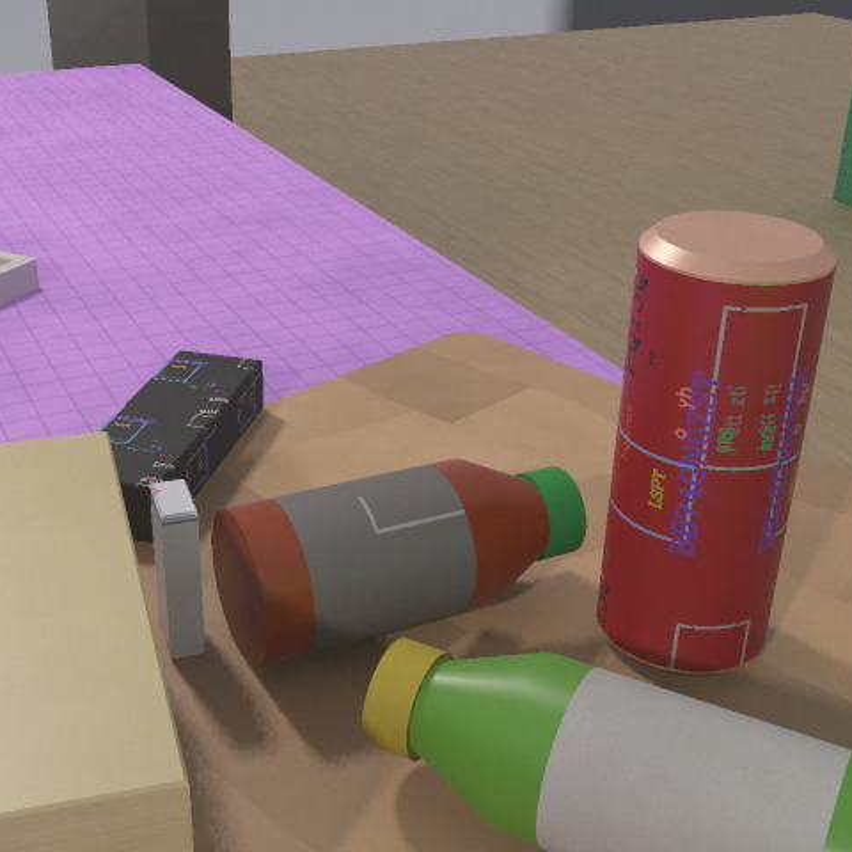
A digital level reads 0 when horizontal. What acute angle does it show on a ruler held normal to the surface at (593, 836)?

About 0°.

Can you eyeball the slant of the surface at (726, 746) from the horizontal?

About 10°.

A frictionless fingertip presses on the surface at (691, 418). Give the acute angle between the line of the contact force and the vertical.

About 90°.

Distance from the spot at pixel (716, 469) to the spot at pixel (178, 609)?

About 0.164 meters.

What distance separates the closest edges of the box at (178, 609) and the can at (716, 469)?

About 0.125 meters.

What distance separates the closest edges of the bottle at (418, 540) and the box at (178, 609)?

About 0.008 meters.

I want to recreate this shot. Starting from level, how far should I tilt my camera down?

About 27°.

